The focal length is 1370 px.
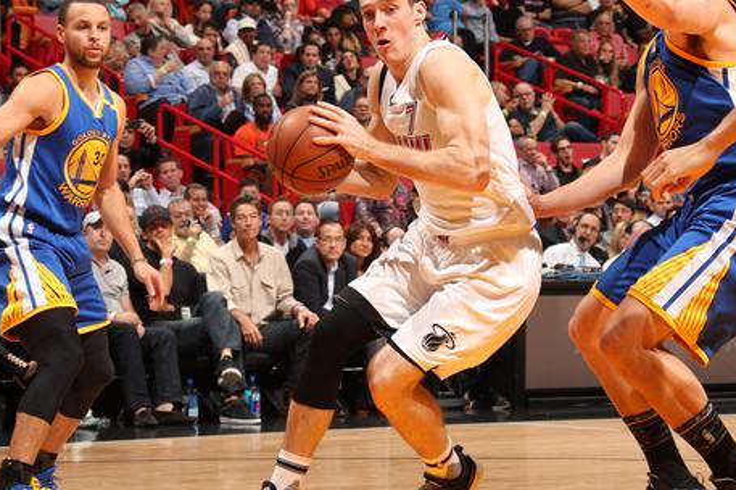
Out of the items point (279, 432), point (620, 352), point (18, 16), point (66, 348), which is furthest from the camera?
point (18, 16)

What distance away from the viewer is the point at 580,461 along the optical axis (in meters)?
6.61

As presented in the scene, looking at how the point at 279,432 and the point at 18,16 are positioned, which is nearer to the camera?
the point at 279,432

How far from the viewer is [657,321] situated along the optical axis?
155 inches

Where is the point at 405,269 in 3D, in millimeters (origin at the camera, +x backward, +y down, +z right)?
(-4322, 79, 117)

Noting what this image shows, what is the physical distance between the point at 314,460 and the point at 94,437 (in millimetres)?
1888

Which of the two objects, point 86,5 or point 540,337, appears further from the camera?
point 540,337

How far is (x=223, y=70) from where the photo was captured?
12.0 metres

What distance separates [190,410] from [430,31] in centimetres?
612

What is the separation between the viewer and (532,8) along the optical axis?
15.6 meters

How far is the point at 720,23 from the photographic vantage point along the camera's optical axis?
4122mm

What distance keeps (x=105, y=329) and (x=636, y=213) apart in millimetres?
7240

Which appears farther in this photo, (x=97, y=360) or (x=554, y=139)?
(x=554, y=139)

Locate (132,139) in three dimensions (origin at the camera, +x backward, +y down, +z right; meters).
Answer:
(-11.23, -0.86, -1.92)

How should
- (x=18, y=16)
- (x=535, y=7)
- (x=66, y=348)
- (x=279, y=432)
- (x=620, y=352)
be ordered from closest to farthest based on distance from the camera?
(x=620, y=352)
(x=66, y=348)
(x=279, y=432)
(x=18, y=16)
(x=535, y=7)

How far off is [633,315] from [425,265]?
0.69 meters

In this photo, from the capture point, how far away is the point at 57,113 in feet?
17.1

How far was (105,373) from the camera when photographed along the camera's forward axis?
5.35m

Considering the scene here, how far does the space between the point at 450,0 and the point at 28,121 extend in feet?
32.8

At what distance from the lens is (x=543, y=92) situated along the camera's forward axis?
14310 millimetres

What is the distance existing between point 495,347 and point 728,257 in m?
0.77

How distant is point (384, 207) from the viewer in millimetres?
11183

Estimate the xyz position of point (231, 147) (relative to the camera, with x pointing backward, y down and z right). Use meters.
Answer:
(-12.16, -0.86, -1.21)
